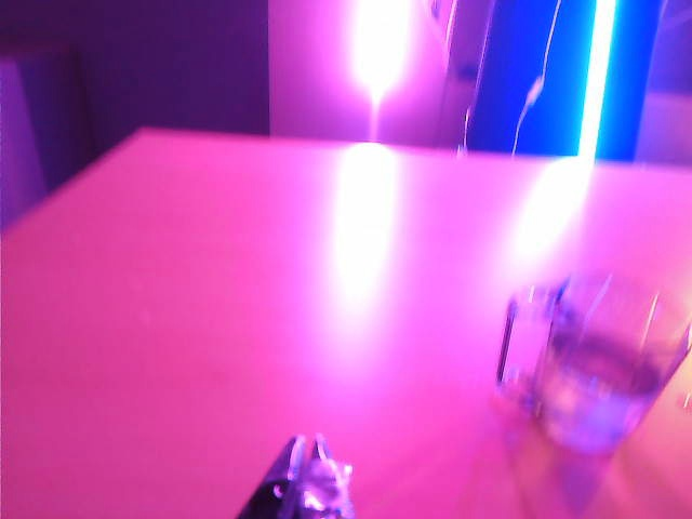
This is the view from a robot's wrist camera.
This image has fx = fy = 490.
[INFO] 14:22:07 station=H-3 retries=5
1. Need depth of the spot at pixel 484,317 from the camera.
Estimated at 46.7 centimetres.
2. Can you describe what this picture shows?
A slightly blurry view of a tabletop bathed in pink light, with a clear mug on it, the tip of a gripper at the bottom and glowing pink and blue lights behind.
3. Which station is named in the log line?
Station H-3
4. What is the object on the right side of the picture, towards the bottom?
It is a clear glass mug with a handle.
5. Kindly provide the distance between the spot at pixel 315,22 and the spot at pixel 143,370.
About 150.8 centimetres apart.
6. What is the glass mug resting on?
The glass mug is on the table, which looks pink in this light.
